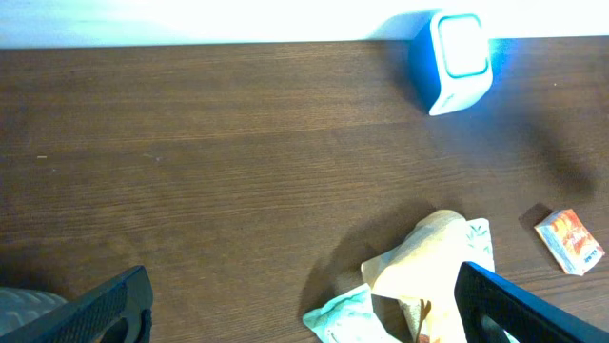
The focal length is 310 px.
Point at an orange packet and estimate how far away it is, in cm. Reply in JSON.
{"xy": [574, 247], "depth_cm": 41.1}
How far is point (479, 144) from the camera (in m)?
0.472
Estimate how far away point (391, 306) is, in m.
0.371
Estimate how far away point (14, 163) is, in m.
0.351
